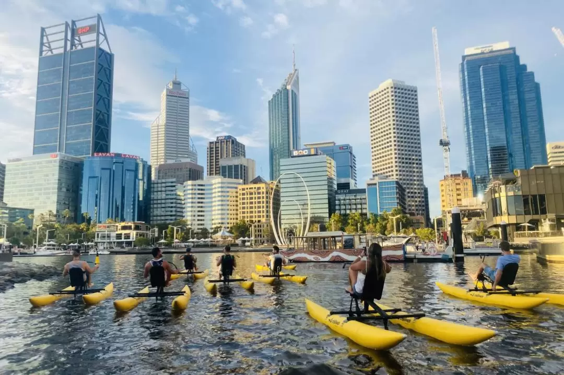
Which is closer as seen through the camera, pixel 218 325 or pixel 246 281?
pixel 218 325

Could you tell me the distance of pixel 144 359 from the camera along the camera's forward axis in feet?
28.2

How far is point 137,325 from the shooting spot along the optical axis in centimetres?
1200

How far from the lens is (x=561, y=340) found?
9.16m

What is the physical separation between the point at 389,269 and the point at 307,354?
10.4 feet

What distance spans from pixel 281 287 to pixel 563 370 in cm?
1492

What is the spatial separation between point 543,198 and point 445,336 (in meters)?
81.9

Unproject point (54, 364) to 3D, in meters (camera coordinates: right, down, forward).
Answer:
(-5.19, 4.05, 8.34)

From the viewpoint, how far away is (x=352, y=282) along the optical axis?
33.9 ft

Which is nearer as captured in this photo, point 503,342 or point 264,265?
point 503,342

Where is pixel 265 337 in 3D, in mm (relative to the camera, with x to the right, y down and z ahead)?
(-462, 4220, 10266)

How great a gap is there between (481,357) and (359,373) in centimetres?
300

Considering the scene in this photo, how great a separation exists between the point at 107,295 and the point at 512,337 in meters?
16.8

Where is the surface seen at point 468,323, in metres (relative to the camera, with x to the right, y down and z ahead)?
(5.70, 4.16, 11.17)

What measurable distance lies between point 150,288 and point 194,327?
10791 mm

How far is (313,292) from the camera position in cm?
1886

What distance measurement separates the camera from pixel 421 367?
744 centimetres

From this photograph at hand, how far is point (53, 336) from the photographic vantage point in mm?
10875

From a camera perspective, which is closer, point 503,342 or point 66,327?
point 503,342

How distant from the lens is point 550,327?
10414 mm

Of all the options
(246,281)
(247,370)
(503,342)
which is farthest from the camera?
(246,281)

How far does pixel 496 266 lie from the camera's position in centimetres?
1362

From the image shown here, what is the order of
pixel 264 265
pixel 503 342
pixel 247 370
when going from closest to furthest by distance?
pixel 247 370
pixel 503 342
pixel 264 265
